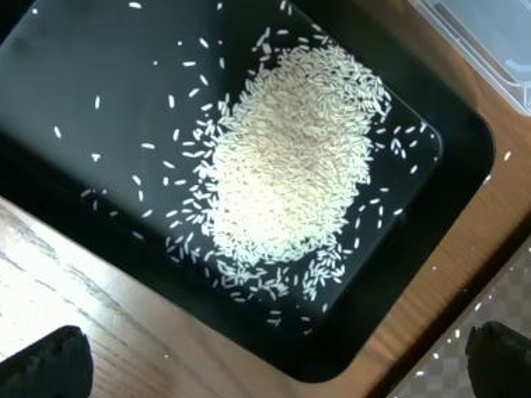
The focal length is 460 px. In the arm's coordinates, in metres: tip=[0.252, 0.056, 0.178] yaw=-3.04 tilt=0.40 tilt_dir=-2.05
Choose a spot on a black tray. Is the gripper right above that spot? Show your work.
Black tray: at (41, 44)
Where the gripper would land: (204, 206)
Gap right in the image ≈ -0.087 m
Gap up in the image ≈ 0.091 m
Image right, in the arm's axes = (cos(yaw), sin(yaw)) = (cos(-3.04), sin(-3.04)) = (-0.995, -0.101)
Image up, in the arm's axes = (-sin(yaw), cos(yaw)) = (0.101, -0.995)
Move = gap right * image right + gap up * image up = -0.087 * (-0.995, -0.101) + 0.091 * (0.101, -0.995) = (0.096, -0.082) m
Target = tip + move = (0.252, 0.056) + (0.096, -0.082) = (0.348, -0.026) m
Distance to move = sqrt(0.096^2 + (-0.082)^2) = 0.126 m
Lined up (within 0.02 m)? 0.126 >= 0.02, so no
